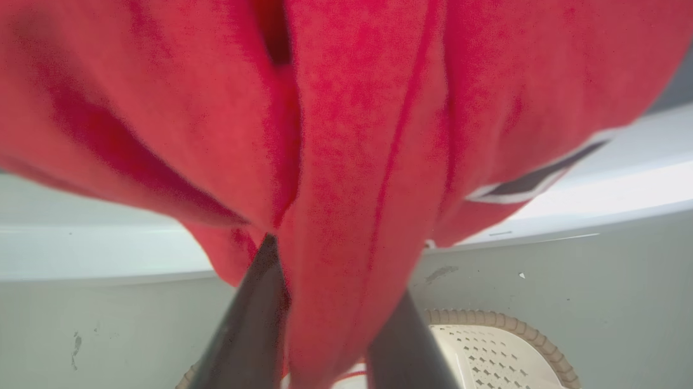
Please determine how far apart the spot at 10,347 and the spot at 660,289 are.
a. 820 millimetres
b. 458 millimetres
a. 820 millimetres
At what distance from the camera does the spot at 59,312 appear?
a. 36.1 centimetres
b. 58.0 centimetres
a. 36.1 centimetres
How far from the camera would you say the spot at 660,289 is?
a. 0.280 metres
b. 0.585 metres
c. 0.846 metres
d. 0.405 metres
d. 0.405 metres
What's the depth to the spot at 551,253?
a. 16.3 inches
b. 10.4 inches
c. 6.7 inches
a. 16.3 inches
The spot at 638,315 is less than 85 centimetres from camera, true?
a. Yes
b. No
a. Yes
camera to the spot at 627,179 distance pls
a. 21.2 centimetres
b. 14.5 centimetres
b. 14.5 centimetres
